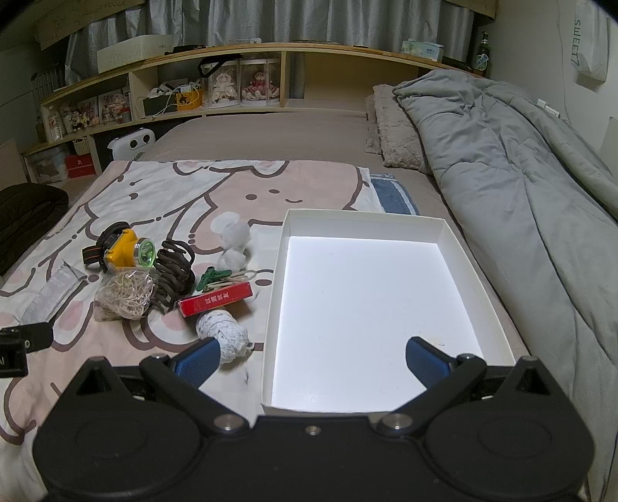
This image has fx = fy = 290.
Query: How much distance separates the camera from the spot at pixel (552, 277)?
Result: 33.1 centimetres
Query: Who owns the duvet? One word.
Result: Unknown
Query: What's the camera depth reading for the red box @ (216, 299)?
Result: 32.1 centimetres
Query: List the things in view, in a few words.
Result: Gripper, white box, headlamp, coiled cord, string, small red box, duvet, pillow, shelves, curtains.
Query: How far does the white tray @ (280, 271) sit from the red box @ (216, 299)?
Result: 9.6 centimetres
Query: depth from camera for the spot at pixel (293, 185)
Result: 60.5 centimetres
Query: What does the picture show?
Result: A robot gripper is in front of a bed holding an open white box, a pile of small items and a grey duvet, with shelves behind.
